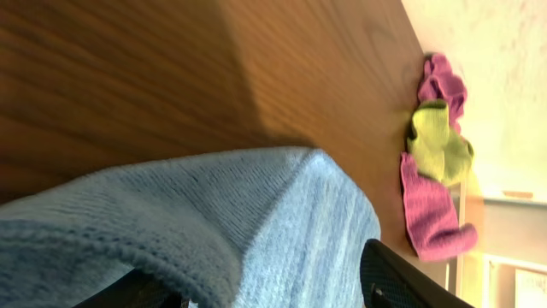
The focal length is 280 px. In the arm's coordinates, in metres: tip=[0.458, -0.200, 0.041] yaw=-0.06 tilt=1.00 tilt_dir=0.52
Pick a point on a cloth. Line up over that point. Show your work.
Cloth: pixel (441, 239)
Spot straight below the gripper: (200, 233)
Gap right in the image ≈ 0.410 m
Gap up in the image ≈ -0.084 m
Image right, in the arm's axes = (cos(yaw), sin(yaw)) = (cos(-0.06), sin(-0.06)) = (0.998, -0.060)
Image up, in the arm's axes = (-sin(yaw), cos(yaw)) = (0.060, 0.998)
Move = gap right * image right + gap up * image up = 0.410 * (0.998, -0.060) + (-0.084) * (0.060, 0.998) = (0.404, -0.108) m
Target = tip + move = (0.458, -0.200) + (0.404, -0.108) = (0.862, -0.308) m
Length of the move = sqrt(0.404^2 + (-0.108)^2) = 0.418 m
Lined up already (within 0.02 m)? 0.418 >= 0.02, so no
